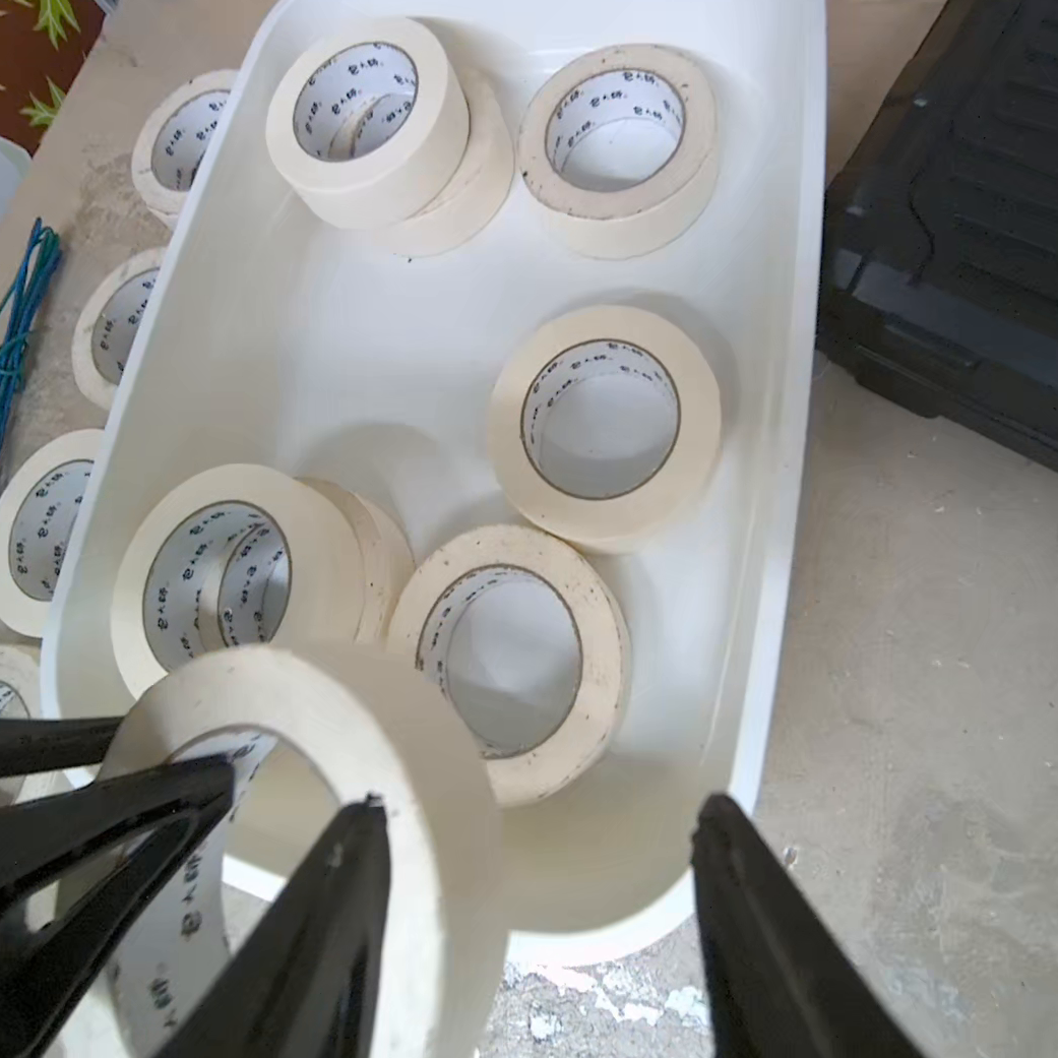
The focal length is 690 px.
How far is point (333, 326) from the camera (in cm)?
44.4
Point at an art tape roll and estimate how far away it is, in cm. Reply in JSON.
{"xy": [620, 125], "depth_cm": 43.5}
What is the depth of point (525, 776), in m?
0.298
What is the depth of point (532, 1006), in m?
0.307
